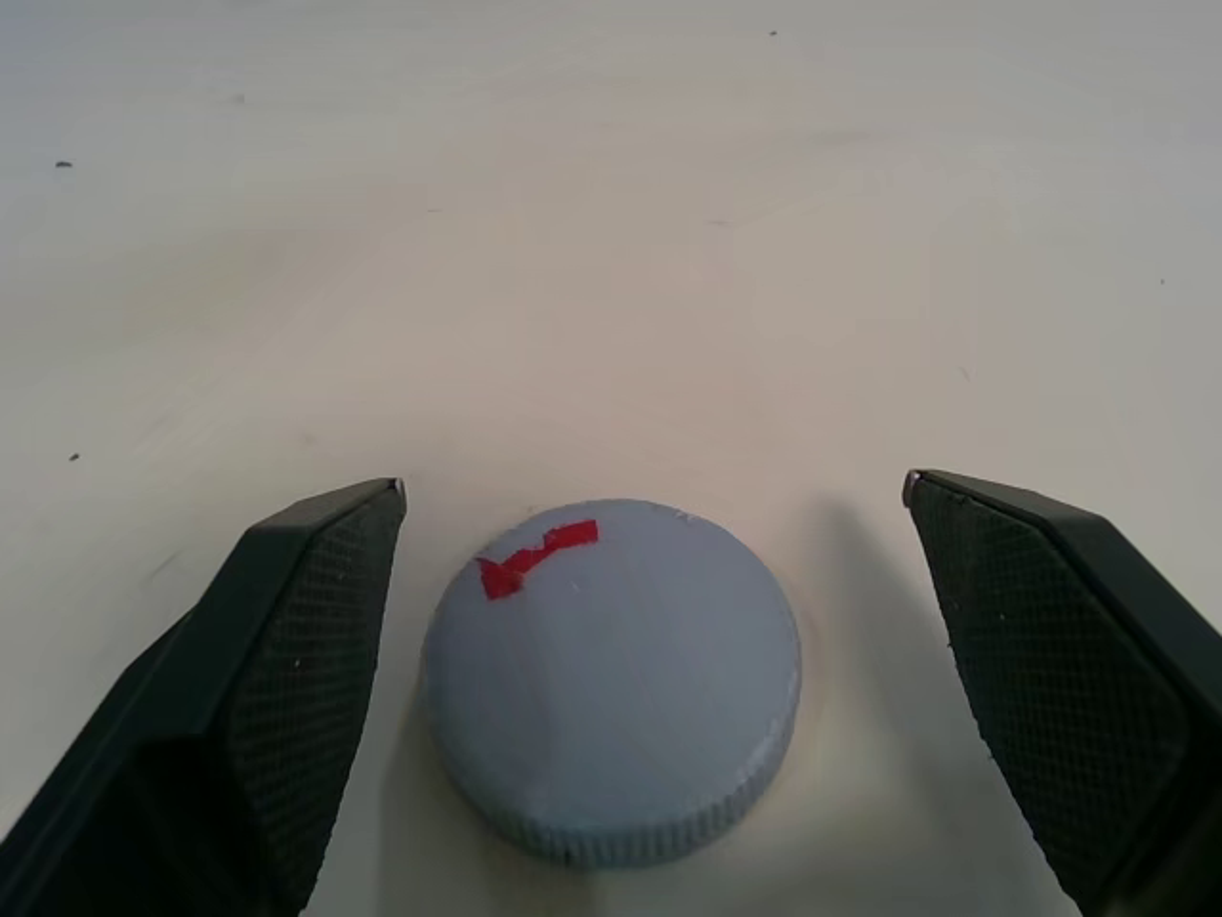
How about the lid near (611,677), does it exceed 9 centimeters across? (yes/no) -> No.
